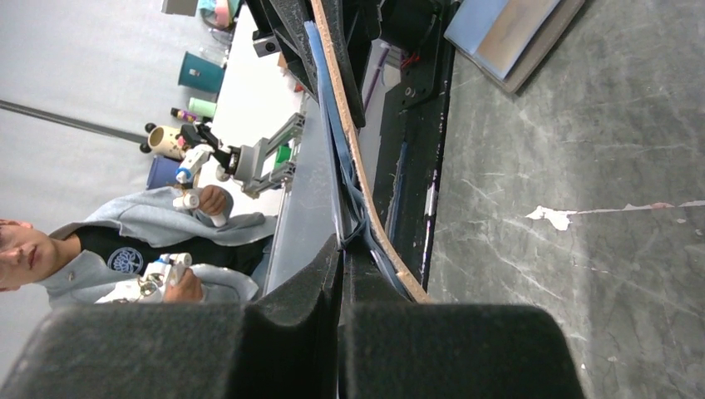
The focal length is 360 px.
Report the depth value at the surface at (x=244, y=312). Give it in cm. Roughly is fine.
3cm.
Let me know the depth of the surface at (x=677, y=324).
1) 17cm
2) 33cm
1
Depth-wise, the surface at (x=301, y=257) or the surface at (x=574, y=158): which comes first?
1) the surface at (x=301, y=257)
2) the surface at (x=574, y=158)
2
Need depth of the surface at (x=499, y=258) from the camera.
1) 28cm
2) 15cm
1
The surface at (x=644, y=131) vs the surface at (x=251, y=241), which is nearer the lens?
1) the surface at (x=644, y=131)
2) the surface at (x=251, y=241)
1
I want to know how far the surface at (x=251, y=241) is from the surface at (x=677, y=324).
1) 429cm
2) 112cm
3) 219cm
2
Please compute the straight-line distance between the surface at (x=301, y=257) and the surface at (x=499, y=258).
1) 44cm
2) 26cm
1
